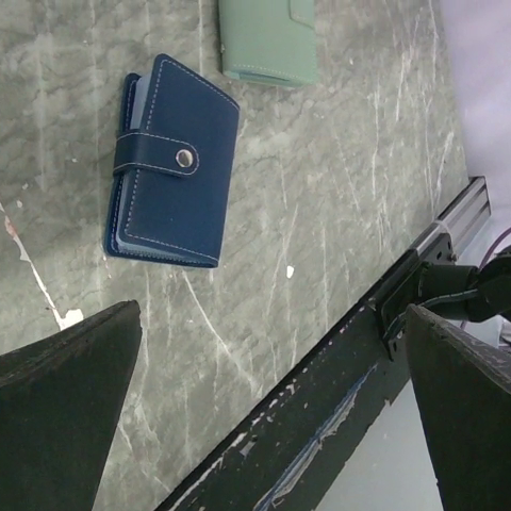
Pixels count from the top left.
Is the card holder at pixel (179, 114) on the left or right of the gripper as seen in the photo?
Left
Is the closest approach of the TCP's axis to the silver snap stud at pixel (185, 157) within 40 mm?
No
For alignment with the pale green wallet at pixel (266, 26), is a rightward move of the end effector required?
No
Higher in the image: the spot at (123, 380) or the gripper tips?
The gripper tips
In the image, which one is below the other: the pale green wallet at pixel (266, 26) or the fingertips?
The fingertips
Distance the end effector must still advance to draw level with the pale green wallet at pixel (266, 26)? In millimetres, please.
Approx. 237 mm
